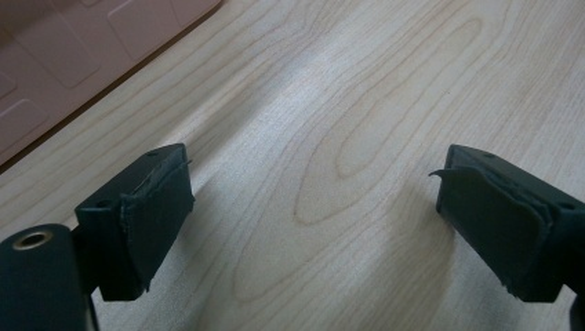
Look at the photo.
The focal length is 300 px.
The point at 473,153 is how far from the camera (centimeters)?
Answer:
~8.1 cm
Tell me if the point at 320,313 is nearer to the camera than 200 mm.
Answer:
yes
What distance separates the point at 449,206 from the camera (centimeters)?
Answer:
~8.7 cm
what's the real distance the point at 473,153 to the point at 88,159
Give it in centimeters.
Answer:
~12.5 cm
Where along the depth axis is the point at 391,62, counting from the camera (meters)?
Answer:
~0.126 m
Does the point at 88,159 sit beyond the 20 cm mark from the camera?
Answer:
no
